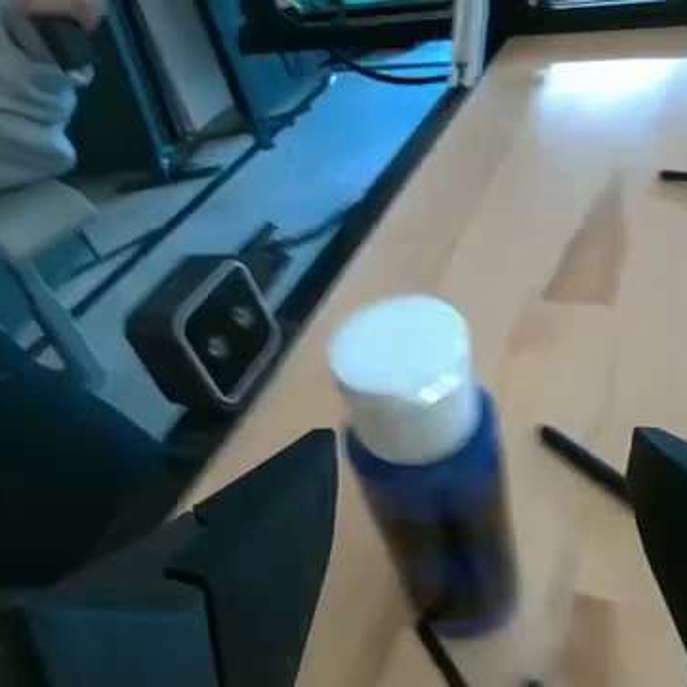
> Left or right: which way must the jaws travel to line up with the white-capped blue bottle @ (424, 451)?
It's left for the white-capped blue bottle @ (424, 451).
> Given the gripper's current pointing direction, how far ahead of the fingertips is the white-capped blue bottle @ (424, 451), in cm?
Around 0.9 cm forward.
